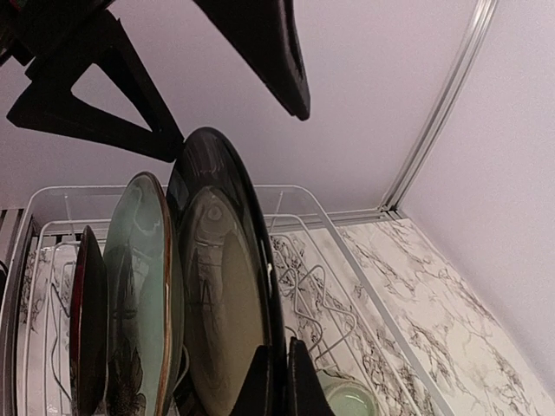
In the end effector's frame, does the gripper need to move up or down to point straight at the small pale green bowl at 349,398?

Down.

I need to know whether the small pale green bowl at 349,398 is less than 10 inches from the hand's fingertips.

Yes.

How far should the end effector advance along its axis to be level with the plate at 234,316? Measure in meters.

About 0.027 meters.

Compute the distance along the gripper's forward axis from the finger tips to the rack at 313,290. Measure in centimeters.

About 23.6 centimeters.

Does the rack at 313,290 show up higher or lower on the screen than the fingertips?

Higher.

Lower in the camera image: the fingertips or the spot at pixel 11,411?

The spot at pixel 11,411.

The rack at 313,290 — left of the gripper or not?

No.

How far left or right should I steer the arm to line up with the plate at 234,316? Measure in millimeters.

Left 16 millimeters.

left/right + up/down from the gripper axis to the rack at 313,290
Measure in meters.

Right 0.058 meters / down 0.183 meters.

